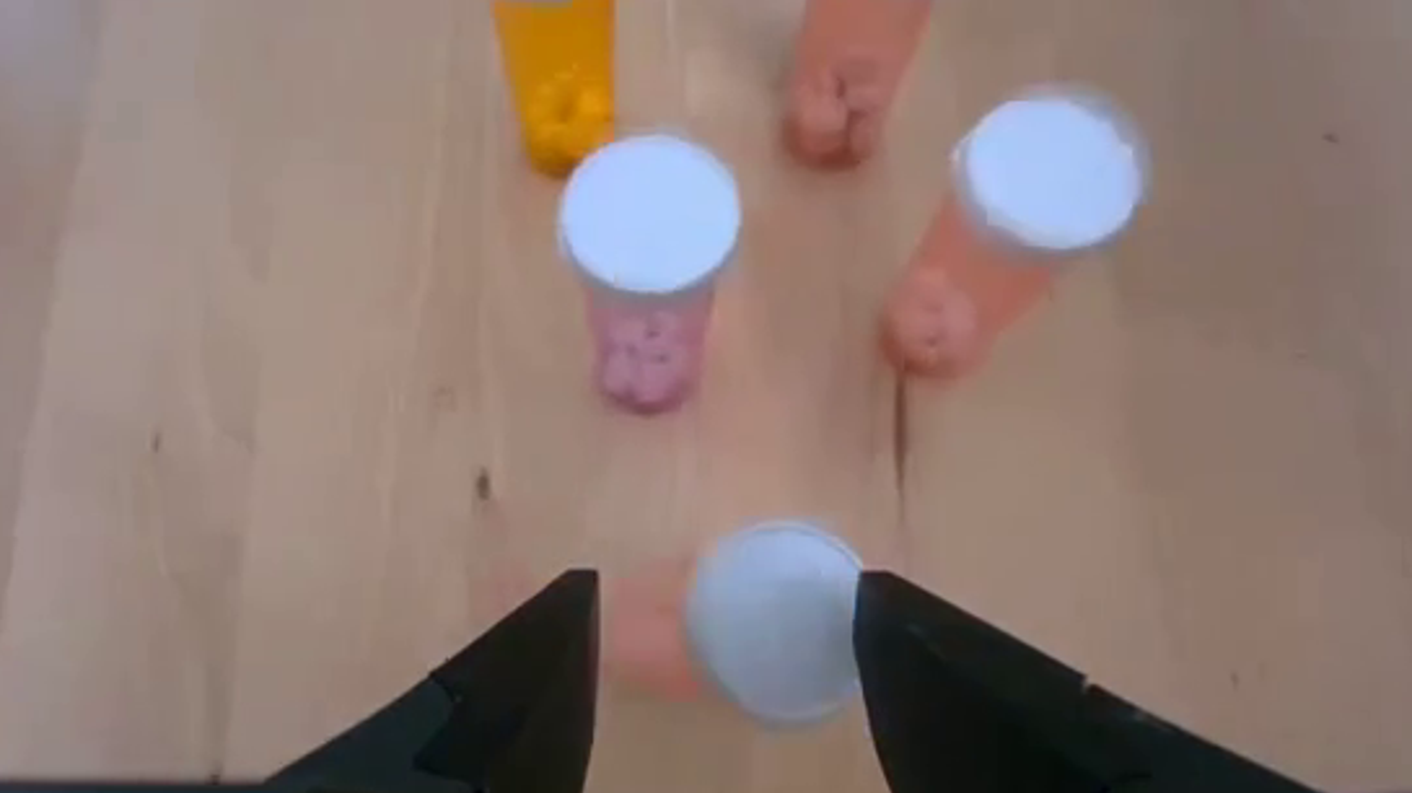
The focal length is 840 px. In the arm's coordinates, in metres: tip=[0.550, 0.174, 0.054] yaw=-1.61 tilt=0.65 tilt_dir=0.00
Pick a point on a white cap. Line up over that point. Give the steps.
White cap: pixel (773, 589)
Spot straight below the gripper: (732, 604)
Gap right in the picture ≈ 0.005 m
Gap up in the picture ≈ 0.001 m
Picture right, in the arm's axes = (cos(yaw), sin(yaw)) = (cos(-1.61), sin(-1.61)) = (-0.039, -0.999)
Picture up, in the arm's axes = (-sin(yaw), cos(yaw)) = (0.999, -0.039)
Move = gap right · picture right + gap up · picture up = 0.005 · (-0.039, -0.999) + 0.001 · (0.999, -0.039) = (0.001, -0.005) m
Target = tip + move = (0.550, 0.174) + (0.001, -0.005) = (0.551, 0.169) m
Distance to move = √(0.001² + (-0.005)²) = 0.005 m
Lined up to begin with (within 0.02 m)? 0.005 < 0.02, so yes
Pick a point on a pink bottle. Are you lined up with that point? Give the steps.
Pink bottle: pixel (651, 206)
Spot straight below the gripper: (732, 604)
Gap right in the picture ≈ -0.011 m
Gap up in the picture ≈ 0.056 m
Picture right, in the arm's axes = (cos(yaw), sin(yaw)) = (cos(-1.61), sin(-1.61)) = (-0.039, -0.999)
Picture up, in the arm's axes = (-sin(yaw), cos(yaw)) = (0.999, -0.039)
Move = gap right · picture right + gap up · picture up = -0.011 · (-0.039, -0.999) + 0.056 · (0.999, -0.039) = (0.056, 0.009) m
Target = tip + move = (0.550, 0.174) + (0.056, 0.009) = (0.606, 0.183) m
Distance to move = √(0.056² + 0.009²) = 0.057 m
Lined up (within 0.02 m)? 0.057 ≥ 0.02, so no
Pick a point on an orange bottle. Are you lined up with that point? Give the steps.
Orange bottle: pixel (866, 66)
Spot straight below the gripper: (732, 604)
Gap right in the picture ≈ 0.032 m
Gap up in the picture ≈ 0.111 m
Picture right, in the arm's axes = (cos(yaw), sin(yaw)) = (cos(-1.61), sin(-1.61)) = (-0.039, -0.999)
Picture up, in the arm's axes = (-sin(yaw), cos(yaw)) = (0.999, -0.039)
Move = gap right · picture right + gap up · picture up = 0.032 · (-0.039, -0.999) + 0.111 · (0.999, -0.039) = (0.110, -0.036) m
Target = tip + move = (0.550, 0.174) + (0.110, -0.036) = (0.660, 0.138) m
Distance to move = √(0.110² + (-0.036)²) = 0.116 m
Lined up (within 0.02 m)? 0.116 ≥ 0.02, so no
